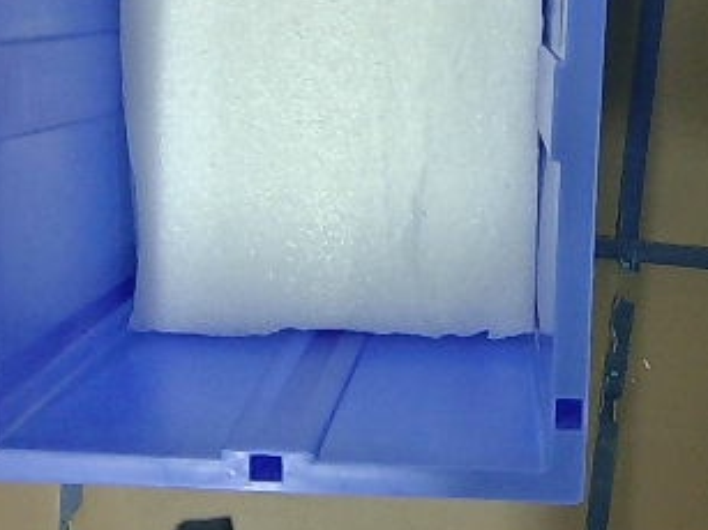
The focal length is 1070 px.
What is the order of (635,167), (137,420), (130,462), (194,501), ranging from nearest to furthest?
(130,462) < (137,420) < (635,167) < (194,501)

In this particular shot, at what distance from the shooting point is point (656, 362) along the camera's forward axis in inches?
18.59

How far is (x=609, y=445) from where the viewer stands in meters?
0.484

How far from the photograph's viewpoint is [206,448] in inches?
14.45

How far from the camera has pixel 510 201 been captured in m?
0.430

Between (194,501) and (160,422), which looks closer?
(160,422)

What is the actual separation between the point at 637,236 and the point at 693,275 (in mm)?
30

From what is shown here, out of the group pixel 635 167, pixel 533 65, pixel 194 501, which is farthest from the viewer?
pixel 194 501

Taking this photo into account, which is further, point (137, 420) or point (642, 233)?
point (642, 233)

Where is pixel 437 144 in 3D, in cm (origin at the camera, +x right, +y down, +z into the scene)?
(3.3, -4.9, 42.9)

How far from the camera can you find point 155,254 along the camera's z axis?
451mm

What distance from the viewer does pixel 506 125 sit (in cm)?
42.3

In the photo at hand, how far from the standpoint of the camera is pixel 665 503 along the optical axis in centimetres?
48.7

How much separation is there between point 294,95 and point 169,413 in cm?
13.2

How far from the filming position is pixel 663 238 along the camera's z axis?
45.9 cm

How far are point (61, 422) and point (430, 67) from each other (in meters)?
0.188

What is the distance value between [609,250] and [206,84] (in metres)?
0.186

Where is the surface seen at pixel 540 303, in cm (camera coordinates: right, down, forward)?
(7.1, 1.5, 40.8)

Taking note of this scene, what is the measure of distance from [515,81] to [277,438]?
0.166 metres

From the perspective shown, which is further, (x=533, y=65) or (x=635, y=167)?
(x=635, y=167)

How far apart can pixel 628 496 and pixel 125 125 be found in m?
0.275

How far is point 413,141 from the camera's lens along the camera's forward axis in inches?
16.91

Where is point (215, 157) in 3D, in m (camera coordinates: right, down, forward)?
(-0.056, -0.044, 0.440)
